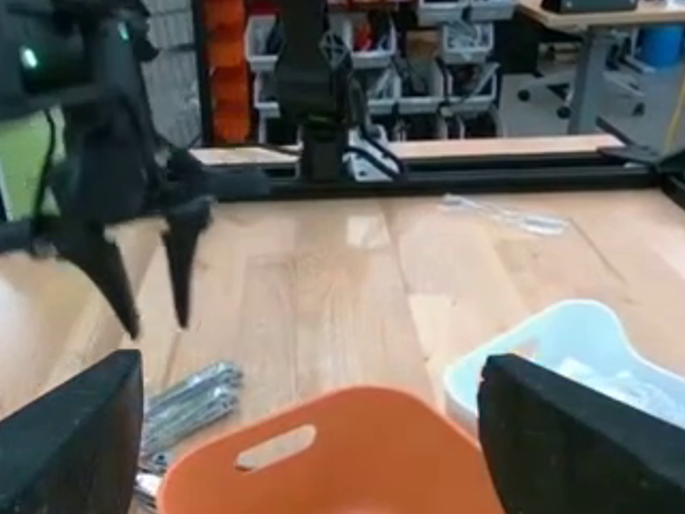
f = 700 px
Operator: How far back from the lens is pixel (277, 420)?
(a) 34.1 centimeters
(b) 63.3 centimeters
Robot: a
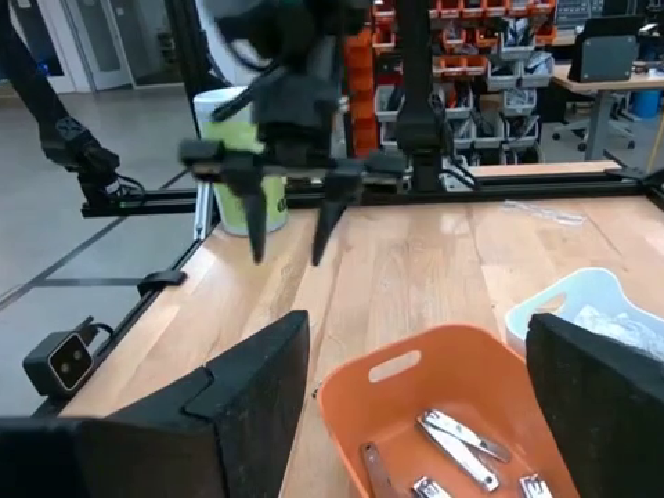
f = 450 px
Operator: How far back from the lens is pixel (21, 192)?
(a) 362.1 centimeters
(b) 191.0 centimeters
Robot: a
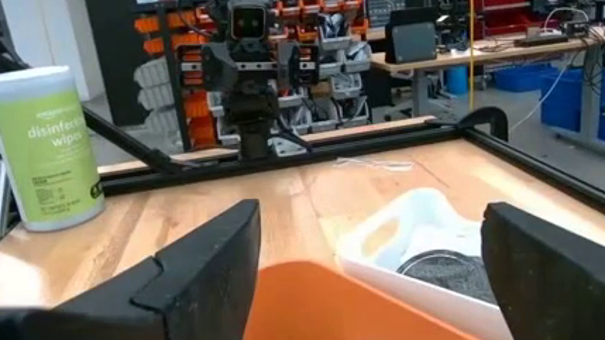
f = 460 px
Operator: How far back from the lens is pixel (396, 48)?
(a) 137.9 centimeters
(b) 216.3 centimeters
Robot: b
